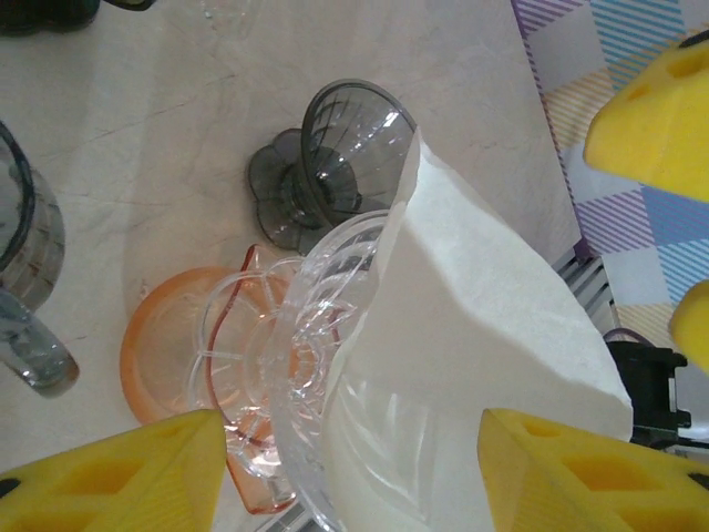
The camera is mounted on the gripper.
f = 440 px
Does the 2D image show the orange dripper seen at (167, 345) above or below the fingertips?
Above

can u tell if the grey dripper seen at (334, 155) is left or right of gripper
Left

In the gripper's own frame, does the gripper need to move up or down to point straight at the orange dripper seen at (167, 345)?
Down

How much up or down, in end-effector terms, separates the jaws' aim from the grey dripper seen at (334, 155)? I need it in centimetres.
Up: 0.9 centimetres

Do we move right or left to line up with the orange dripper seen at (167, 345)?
Left

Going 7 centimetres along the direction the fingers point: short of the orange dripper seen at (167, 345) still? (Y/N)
Y

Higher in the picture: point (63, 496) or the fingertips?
The fingertips

